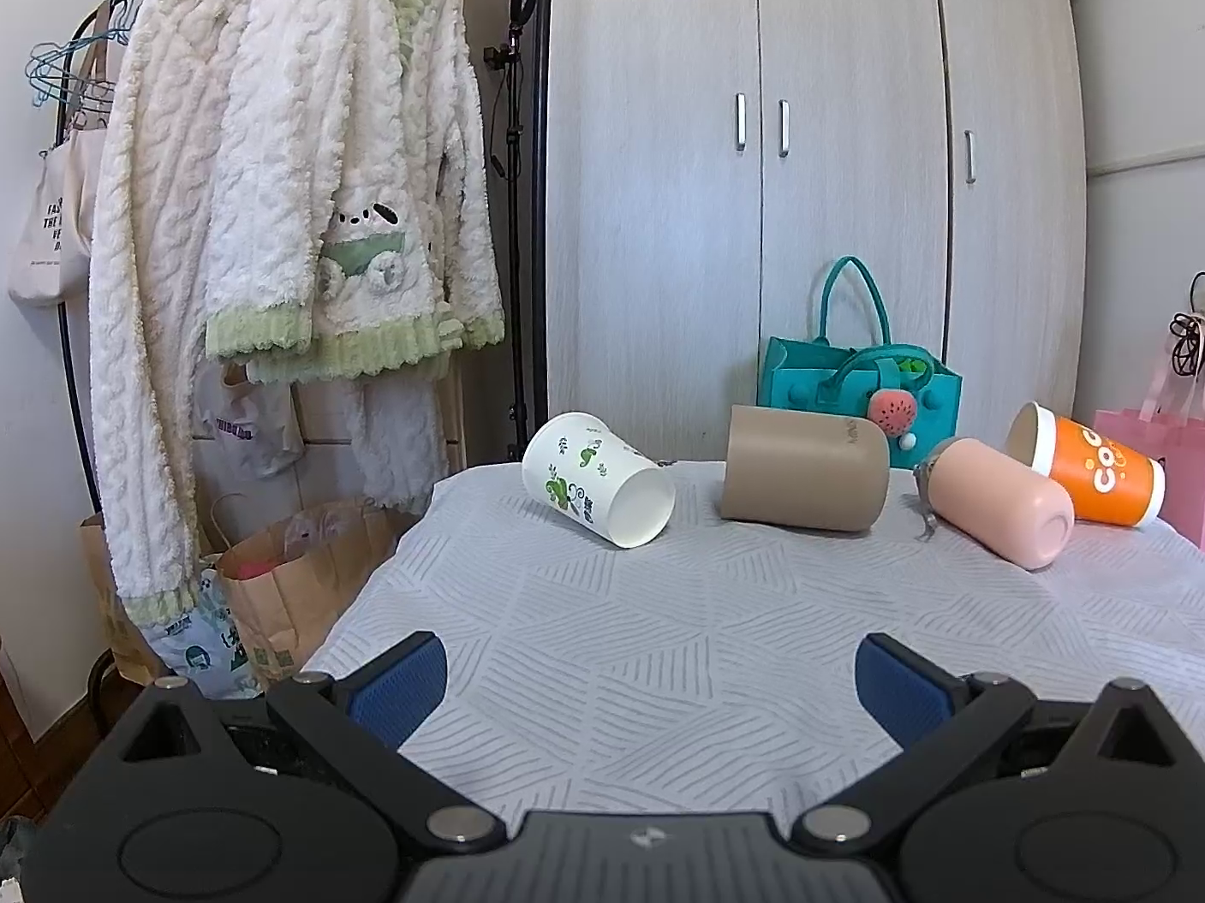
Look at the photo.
To make space for a caption beside the orange cup seen at [1114, 484], away from the white leaf-print paper cup seen at [586, 472], should the image be padded on the right or left edge?
right
If the pink bottle-like cup seen at [995, 499] slid into the tan cup seen at [796, 468], which way would the tan cup seen at [796, 468] get knocked from the camera's view, right or left?
left
Which side of the white leaf-print paper cup seen at [586, 472] is the midpoint between the white leaf-print paper cup seen at [586, 472] and the orange cup seen at [1114, 484], right or left?
right
If the robot turned its wrist camera as little as possible so that the pink bottle-like cup seen at [995, 499] ended up dead centre, would it turn left or right?
right
